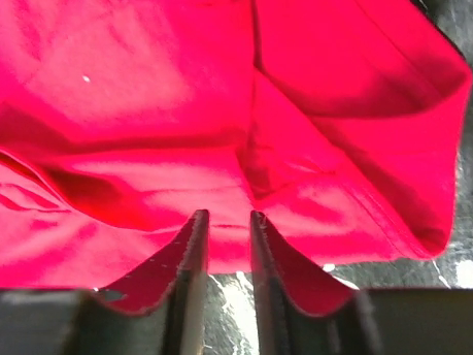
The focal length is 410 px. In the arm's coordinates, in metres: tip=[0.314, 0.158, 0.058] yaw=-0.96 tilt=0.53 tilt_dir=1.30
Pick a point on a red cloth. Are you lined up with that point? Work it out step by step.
Red cloth: pixel (112, 75)
Going straight down, the gripper lands at: (254, 181)
Gap right in the picture ≈ -0.067 m
Gap up in the picture ≈ 0.040 m
Picture right, in the arm's axes = (cos(yaw), sin(yaw)) = (cos(-0.96), sin(-0.96)) = (0.574, -0.819)
Picture up, in the arm's axes = (-sin(yaw), cos(yaw)) = (0.819, 0.574)
Move = gap right * picture right + gap up * picture up = -0.067 * (0.574, -0.819) + 0.040 * (0.819, 0.574) = (-0.006, 0.078) m
Goal = tip + move = (0.314, 0.158) + (-0.006, 0.078) = (0.308, 0.236) m
Distance to move = sqrt((-0.006)^2 + 0.078^2) = 0.078 m
Lined up (within 0.02 m)? 0.078 >= 0.02, so no
